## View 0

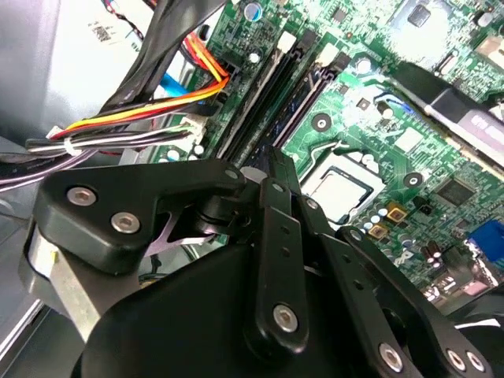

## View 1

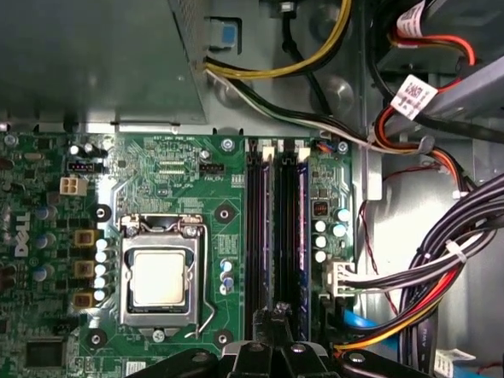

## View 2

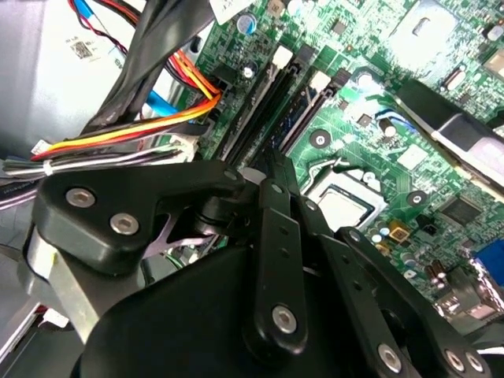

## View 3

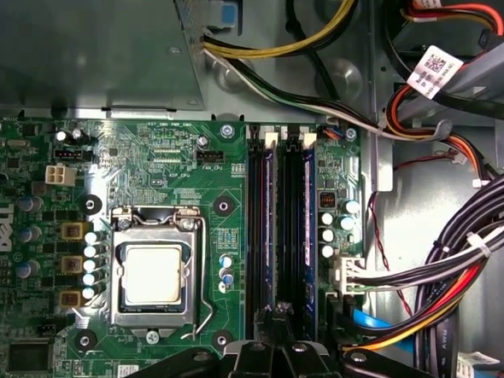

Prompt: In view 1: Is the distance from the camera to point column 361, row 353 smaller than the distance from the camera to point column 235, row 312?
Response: yes

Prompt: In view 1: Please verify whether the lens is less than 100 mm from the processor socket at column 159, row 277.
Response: no

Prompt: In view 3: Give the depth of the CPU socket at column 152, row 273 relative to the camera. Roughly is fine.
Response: 183 mm

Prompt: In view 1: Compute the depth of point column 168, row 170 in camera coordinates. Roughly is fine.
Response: 210 mm

